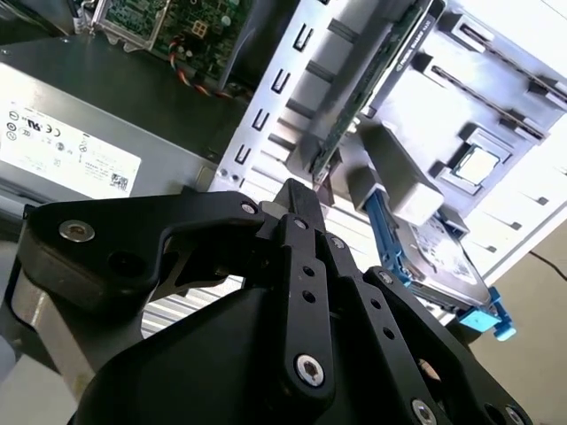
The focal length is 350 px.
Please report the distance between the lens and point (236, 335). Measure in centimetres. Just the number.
7.1

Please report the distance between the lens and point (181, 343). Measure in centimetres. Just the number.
6.3

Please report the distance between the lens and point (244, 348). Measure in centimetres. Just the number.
6.9

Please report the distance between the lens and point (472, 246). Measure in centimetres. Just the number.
43.5

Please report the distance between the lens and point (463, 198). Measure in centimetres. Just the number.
38.8

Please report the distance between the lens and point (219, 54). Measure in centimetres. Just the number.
30.9

